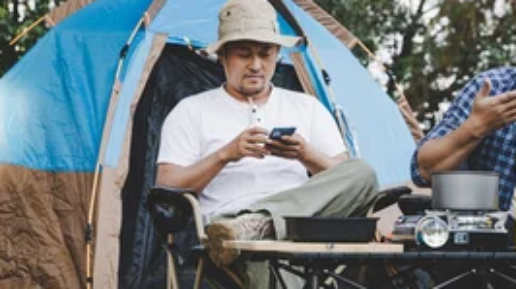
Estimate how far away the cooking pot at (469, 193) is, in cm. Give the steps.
Opposite edges: (431, 191), (498, 191)
Physical size ≈ 18.5 cm
Apparent size = 498 - 431 = 67 px
Focal length ≈ 1120 px
Distance = focal length · physical size / apparent size = 1120 · 18.5 / 67 = 309.3 cm
